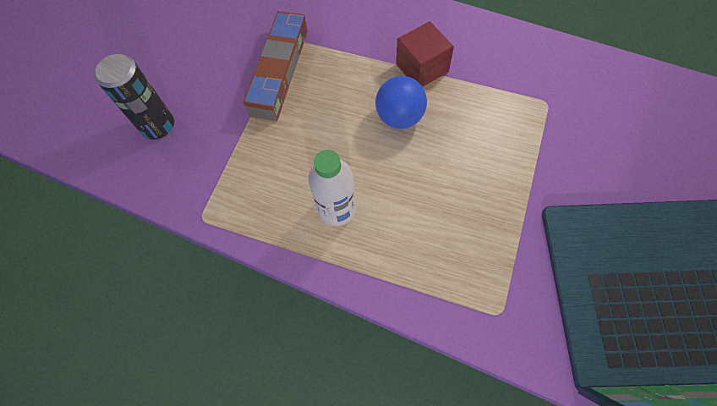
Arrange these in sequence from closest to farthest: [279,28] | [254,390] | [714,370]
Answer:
[714,370] < [279,28] < [254,390]

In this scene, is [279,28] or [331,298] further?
[279,28]

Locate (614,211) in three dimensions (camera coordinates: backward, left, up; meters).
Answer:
(-0.629, -0.337, -0.011)

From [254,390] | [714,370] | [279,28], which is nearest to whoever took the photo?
[714,370]

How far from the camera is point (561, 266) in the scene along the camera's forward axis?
1.976ft

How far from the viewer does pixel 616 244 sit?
611 mm

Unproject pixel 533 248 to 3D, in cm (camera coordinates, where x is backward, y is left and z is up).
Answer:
(-62.6, -22.9, -5.9)

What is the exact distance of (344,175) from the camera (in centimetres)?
55.6

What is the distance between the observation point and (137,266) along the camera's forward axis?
1.436 metres

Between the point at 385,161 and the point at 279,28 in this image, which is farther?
the point at 279,28

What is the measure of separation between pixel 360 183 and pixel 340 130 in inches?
3.62

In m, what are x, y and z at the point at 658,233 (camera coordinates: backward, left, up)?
(-0.614, -0.386, -0.040)

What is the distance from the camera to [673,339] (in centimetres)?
56.1

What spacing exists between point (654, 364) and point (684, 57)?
1.529m

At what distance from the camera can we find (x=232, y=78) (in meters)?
0.756

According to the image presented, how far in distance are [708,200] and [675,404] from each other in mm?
305

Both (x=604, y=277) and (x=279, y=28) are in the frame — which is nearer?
(x=604, y=277)

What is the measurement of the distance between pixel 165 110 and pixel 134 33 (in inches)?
8.32

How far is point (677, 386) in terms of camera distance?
52.6 centimetres

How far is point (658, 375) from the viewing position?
1.797ft

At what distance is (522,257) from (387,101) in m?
0.272

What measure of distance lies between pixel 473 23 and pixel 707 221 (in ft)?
1.456

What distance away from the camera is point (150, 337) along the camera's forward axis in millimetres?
1350
